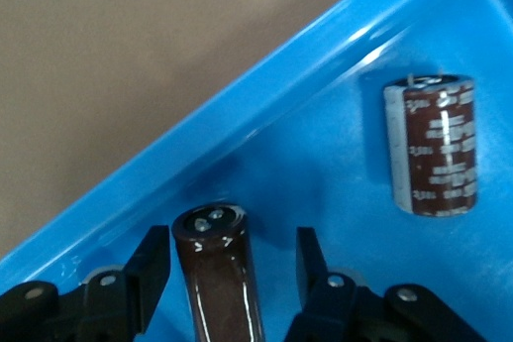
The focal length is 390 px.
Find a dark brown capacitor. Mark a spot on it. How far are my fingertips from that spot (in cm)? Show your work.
Where the fingertips would meet: at (231, 259), depth ≈ 16.4 cm
Dark brown capacitor: at (209, 233), depth ≈ 13.7 cm
Ahead = object depth - fingertip depth = 13.7 - 16.4 = -2.7 cm
Right of the fingertips ≈ -0.6 cm
Down from the fingertips ≈ -2.0 cm
Straight-line distance = sqrt(ahead^2 + right^2 + down^2) = sqrt((-2.7)^2 + (-0.6)^2 + (-2.0)^2) = 3.4 cm
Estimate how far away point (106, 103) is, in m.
0.160
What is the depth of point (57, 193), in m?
0.170
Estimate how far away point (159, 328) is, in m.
0.179
